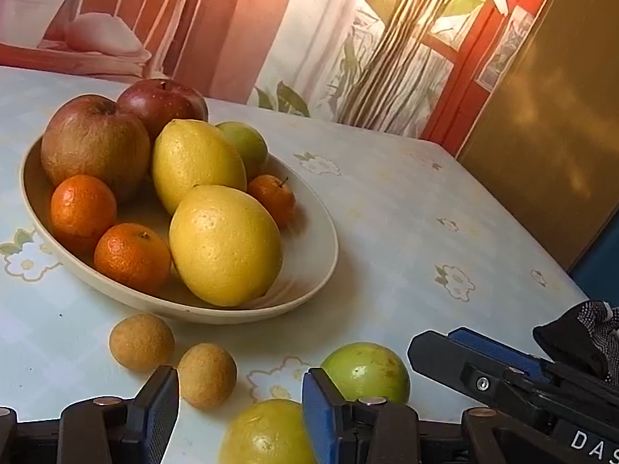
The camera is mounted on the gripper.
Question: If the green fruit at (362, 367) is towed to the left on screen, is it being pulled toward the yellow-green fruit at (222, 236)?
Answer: Yes

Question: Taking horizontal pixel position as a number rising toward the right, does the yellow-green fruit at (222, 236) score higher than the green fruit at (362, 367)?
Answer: No

